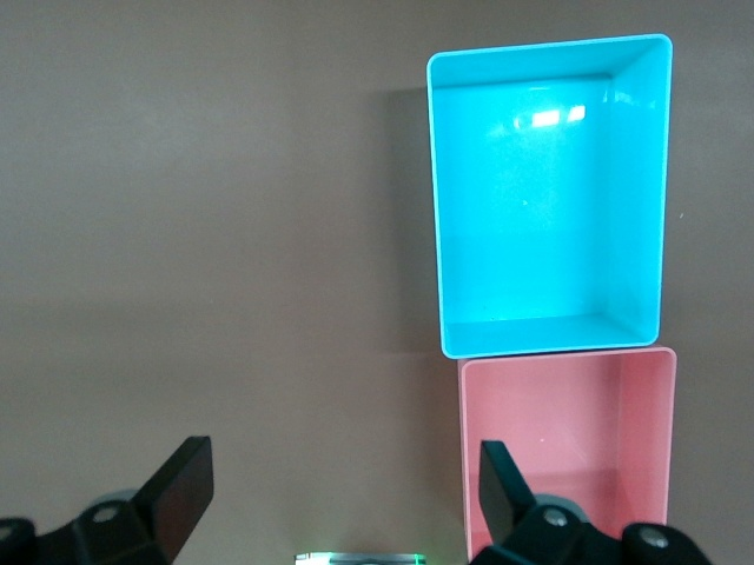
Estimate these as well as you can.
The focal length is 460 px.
**With the gripper opened to 10 centimeters, will the blue bin located at column 548, row 132 fit between the fingers?**
No.

**Find the distance between the pink bin located at column 582, row 420 and the camera.**
It's about 62.0 centimeters away.

